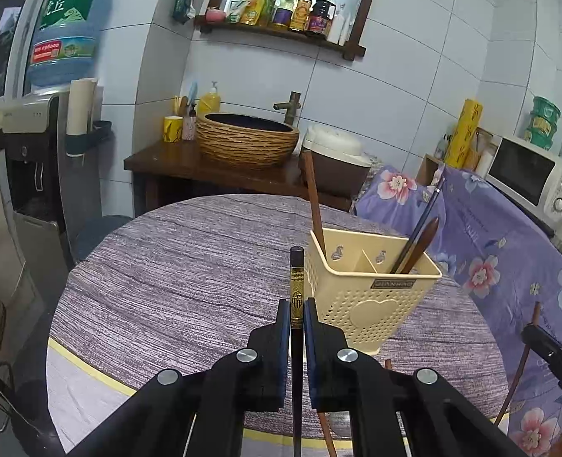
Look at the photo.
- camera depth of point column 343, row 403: 6.3 cm.
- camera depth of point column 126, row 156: 78.8 cm.
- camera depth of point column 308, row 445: 19.0 cm.
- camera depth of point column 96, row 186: 80.8 cm.
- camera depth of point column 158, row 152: 83.9 cm.
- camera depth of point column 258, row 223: 54.3 cm.
